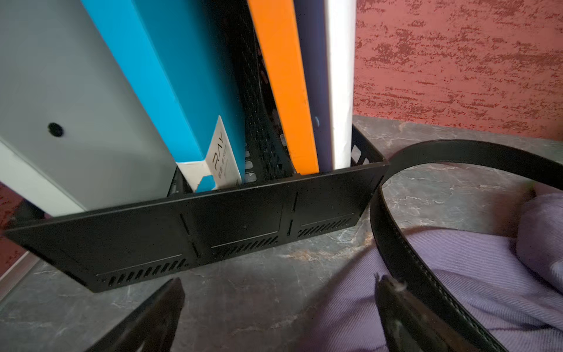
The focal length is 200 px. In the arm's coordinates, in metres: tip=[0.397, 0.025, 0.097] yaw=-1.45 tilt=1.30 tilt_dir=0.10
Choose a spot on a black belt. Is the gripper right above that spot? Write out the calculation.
Black belt: pixel (409, 270)
Where the gripper would land: (270, 330)
Error right in the image ≈ 0.116 m
Error up in the image ≈ 0.034 m
Image right, in the arm's axes = (cos(yaw), sin(yaw)) = (cos(-1.45), sin(-1.45)) = (0.121, -0.993)
Image up, in the arm's axes = (-sin(yaw), cos(yaw)) = (0.993, 0.121)
Move = error right * image right + error up * image up = 0.116 * (0.121, -0.993) + 0.034 * (0.993, 0.121) = (0.048, -0.111) m
Target = tip + move = (0.397, 0.025) + (0.048, -0.111) = (0.445, -0.086) m
Length of the move = sqrt(0.048^2 + (-0.111)^2) = 0.121 m
Lined up (within 0.02 m)? 0.121 >= 0.02, so no
